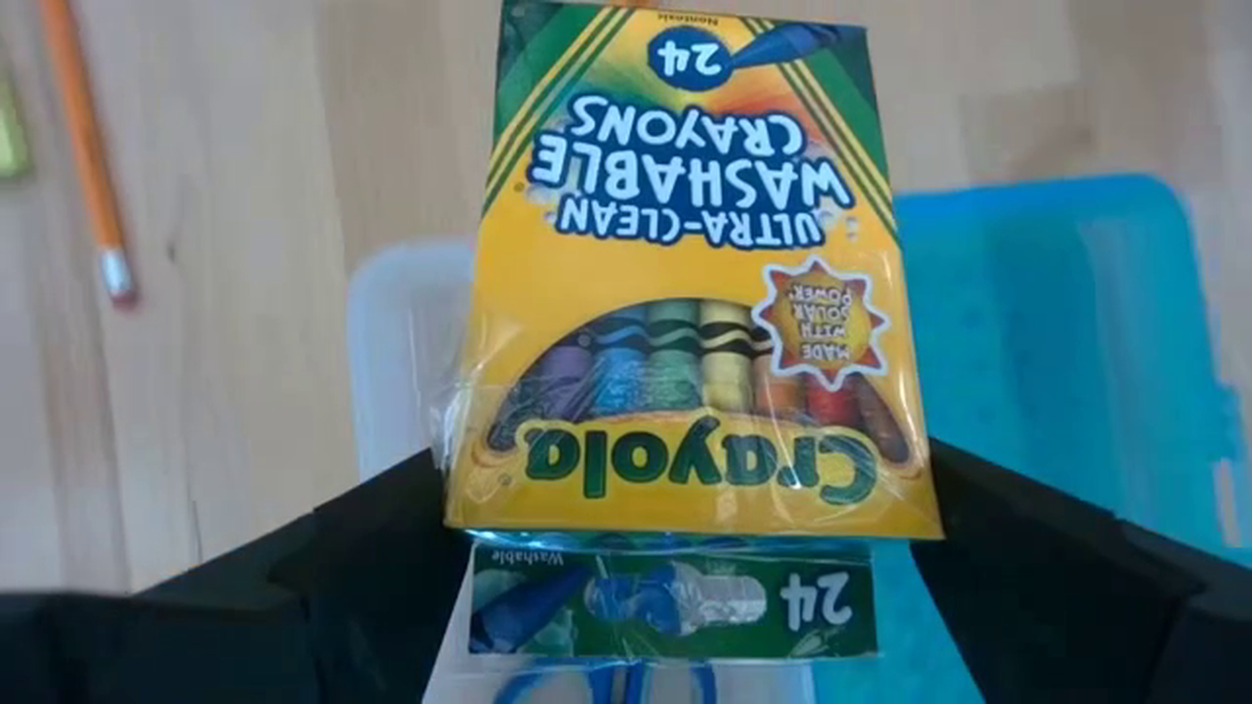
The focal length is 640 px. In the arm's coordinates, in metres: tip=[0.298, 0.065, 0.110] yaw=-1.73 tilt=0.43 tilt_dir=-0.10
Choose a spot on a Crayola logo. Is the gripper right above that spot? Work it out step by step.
Crayola logo: pixel (685, 460)
Spot straight below the gripper: (682, 459)
Gap right in the picture: about -0.001 m
Gap up in the picture: about 0.002 m
Picture right, in the arm's axes = (cos(yaw), sin(yaw)) = (cos(-1.73), sin(-1.73)) = (-0.159, -0.987)
Picture up, in the arm's axes = (-sin(yaw), cos(yaw)) = (0.987, -0.159)
Move = gap right * picture right + gap up * picture up = -0.001 * (-0.159, -0.987) + 0.002 * (0.987, -0.159) = (0.002, 0.001) m
Goal = tip + move = (0.298, 0.065) + (0.002, 0.001) = (0.300, 0.066) m
Length of the move = sqrt(0.002^2 + 0.001^2) = 0.002 m
Lined up (within 0.02 m)? 0.002 < 0.02, so yes
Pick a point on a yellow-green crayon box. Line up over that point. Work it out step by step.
Yellow-green crayon box: pixel (685, 294)
Spot straight below the gripper: (682, 459)
Gap right in the picture: about -0.001 m
Gap up in the picture: about 0.027 m
Picture right, in the arm's axes = (cos(yaw), sin(yaw)) = (cos(-1.73), sin(-1.73)) = (-0.159, -0.987)
Picture up, in the arm's axes = (-sin(yaw), cos(yaw)) = (0.987, -0.159)
Move = gap right * picture right + gap up * picture up = -0.001 * (-0.159, -0.987) + 0.027 * (0.987, -0.159) = (0.027, -0.003) m
Goal = tip + move = (0.298, 0.065) + (0.027, -0.003) = (0.325, 0.062) m
Length of the move = sqrt(0.027^2 + (-0.003)^2) = 0.027 m
Lined up to begin with (within 0.02 m)? 0.027 >= 0.02, so no
